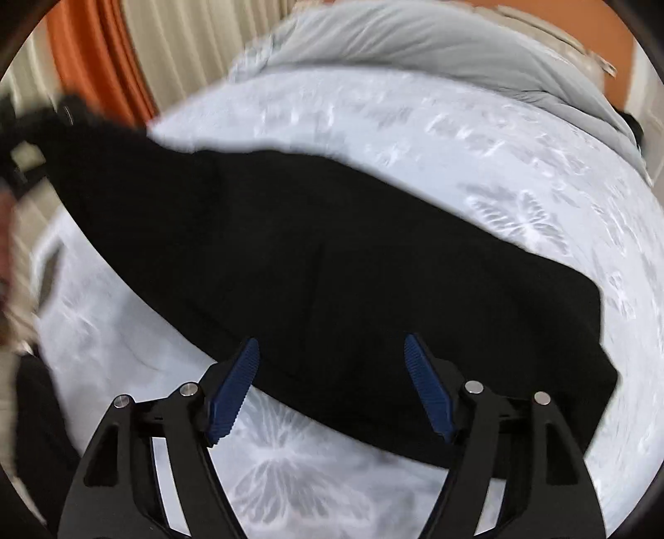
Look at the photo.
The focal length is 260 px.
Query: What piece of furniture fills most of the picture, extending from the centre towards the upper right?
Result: Bed
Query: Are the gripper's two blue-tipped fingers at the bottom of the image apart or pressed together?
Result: The two blue-tipped fingers are apart.
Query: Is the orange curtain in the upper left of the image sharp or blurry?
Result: Blurry
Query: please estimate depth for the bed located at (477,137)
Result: Around 13.3 inches.
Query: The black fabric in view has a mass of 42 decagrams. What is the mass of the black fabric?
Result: 42 decagrams
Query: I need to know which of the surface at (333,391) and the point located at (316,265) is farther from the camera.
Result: The point located at (316,265) is the farther one.
